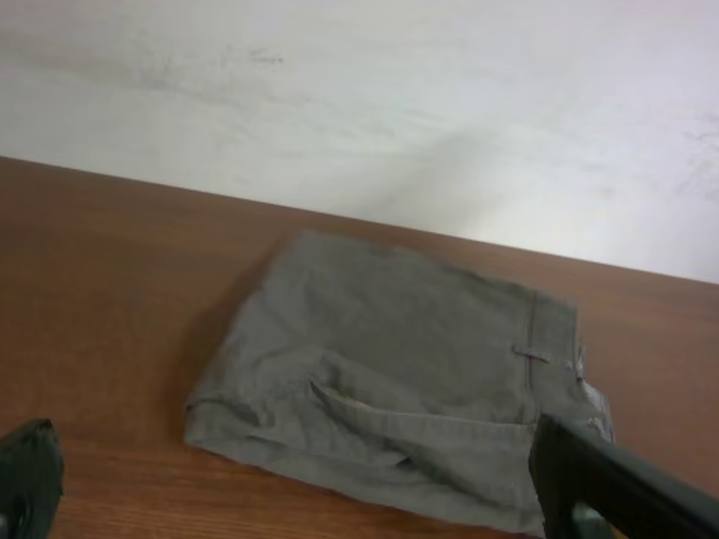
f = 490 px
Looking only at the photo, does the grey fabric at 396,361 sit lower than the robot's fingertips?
no
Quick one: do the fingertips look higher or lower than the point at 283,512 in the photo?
higher
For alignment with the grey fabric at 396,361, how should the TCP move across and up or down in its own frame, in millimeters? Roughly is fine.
right: 76 millimetres, then down: 159 millimetres
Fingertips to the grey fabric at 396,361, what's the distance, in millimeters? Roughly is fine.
298 millimetres
